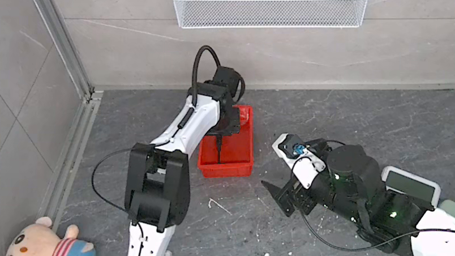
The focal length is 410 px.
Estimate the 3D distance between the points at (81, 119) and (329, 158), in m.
0.889
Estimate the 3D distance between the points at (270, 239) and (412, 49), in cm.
66.9
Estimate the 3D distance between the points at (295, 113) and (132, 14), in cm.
51.3
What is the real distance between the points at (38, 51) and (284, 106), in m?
0.663
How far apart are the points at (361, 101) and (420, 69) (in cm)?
20.9
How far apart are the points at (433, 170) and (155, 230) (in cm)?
72.4
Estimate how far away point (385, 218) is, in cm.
58.2
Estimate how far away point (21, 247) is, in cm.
83.1
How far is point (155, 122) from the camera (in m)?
1.152
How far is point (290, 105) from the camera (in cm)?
119.1
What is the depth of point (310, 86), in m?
1.256
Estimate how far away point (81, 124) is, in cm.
119.5
